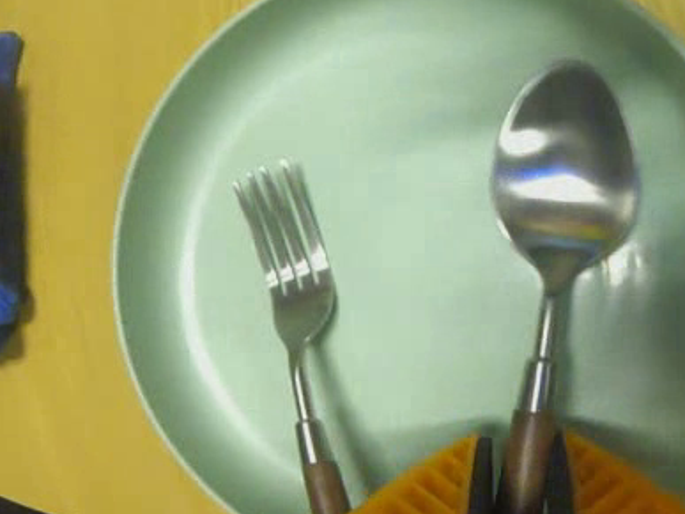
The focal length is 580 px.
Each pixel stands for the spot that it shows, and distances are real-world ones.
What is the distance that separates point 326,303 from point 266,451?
0.057 m

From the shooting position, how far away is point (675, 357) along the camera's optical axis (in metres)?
0.118

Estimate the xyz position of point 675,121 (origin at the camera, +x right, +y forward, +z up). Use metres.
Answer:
(0.074, 0.113, 0.036)

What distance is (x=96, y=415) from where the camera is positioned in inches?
8.82

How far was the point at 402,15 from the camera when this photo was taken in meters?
0.151

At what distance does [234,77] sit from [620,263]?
13.0 centimetres

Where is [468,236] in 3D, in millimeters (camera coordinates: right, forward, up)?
(33, 149, 6)

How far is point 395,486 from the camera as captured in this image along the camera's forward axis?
12.1cm

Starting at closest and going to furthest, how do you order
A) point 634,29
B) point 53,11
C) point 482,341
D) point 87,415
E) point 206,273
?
point 634,29, point 482,341, point 206,273, point 87,415, point 53,11

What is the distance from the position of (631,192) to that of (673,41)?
0.042 m

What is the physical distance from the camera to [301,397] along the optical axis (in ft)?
0.519

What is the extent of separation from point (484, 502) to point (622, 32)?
4.92 inches

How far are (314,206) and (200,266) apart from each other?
0.151 ft

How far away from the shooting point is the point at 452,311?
150 millimetres

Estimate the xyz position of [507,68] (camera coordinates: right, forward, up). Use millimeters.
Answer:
(41, 141, 57)

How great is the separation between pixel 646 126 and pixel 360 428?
12.0 centimetres

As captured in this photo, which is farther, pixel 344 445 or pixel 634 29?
pixel 344 445

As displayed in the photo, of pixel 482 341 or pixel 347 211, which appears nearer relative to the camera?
pixel 482 341

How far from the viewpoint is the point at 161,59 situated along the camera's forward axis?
222 millimetres

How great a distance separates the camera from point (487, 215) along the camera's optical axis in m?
0.147

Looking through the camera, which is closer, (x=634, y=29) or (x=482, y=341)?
(x=634, y=29)

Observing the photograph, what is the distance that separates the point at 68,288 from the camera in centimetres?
24.0

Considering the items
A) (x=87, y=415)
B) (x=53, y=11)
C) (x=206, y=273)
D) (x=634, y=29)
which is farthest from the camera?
(x=53, y=11)
